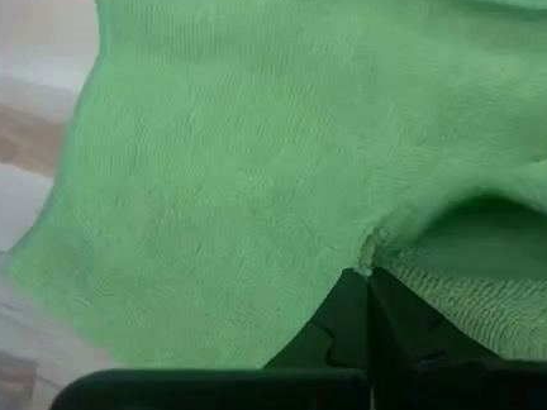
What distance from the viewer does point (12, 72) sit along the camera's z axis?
22.0 cm

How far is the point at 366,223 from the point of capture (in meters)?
0.146

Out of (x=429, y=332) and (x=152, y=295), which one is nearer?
(x=429, y=332)

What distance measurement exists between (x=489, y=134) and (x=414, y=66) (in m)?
0.035

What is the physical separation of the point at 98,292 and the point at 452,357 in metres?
0.177

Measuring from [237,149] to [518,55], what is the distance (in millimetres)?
106

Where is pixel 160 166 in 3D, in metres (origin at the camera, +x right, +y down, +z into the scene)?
(-0.048, -0.016, 0.184)

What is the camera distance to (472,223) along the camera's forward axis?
5.18 inches

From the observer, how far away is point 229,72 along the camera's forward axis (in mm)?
170

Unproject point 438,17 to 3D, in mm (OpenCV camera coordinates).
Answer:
(57, -64, 136)

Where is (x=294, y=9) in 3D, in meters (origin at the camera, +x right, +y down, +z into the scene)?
(0.008, -0.073, 0.155)

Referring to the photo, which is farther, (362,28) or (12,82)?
(12,82)

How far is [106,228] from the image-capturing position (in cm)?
19.5

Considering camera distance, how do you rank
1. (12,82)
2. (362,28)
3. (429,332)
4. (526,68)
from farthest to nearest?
(12,82)
(362,28)
(526,68)
(429,332)

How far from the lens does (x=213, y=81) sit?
0.173 metres

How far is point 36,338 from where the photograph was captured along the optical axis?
214 mm

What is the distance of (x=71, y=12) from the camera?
0.205 m

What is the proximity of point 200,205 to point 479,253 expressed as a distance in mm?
109

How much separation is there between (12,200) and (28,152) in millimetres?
26

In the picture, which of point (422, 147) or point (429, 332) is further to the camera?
point (422, 147)

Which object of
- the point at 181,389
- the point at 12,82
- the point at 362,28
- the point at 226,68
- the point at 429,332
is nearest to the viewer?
the point at 181,389

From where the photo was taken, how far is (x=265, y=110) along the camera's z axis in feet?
0.537

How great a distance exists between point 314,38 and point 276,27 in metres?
0.016
